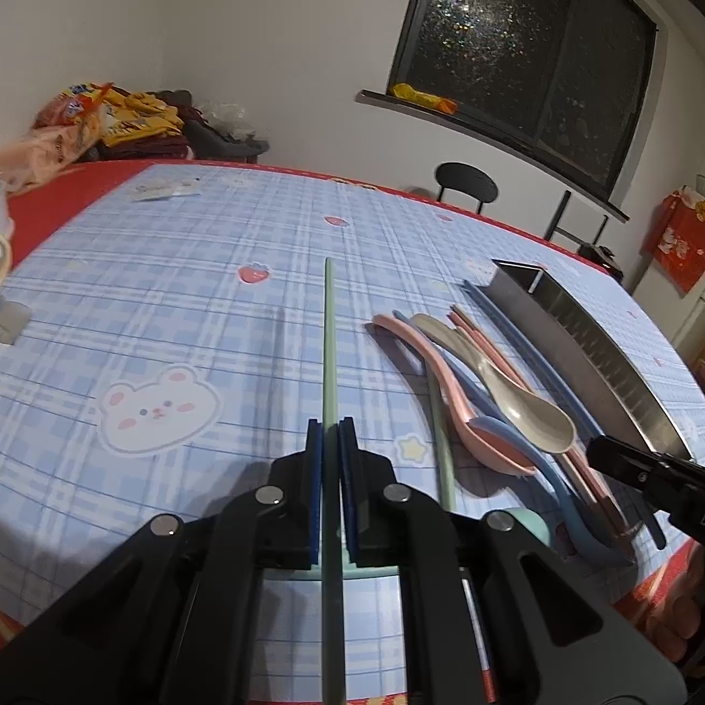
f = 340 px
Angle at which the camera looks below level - 42°
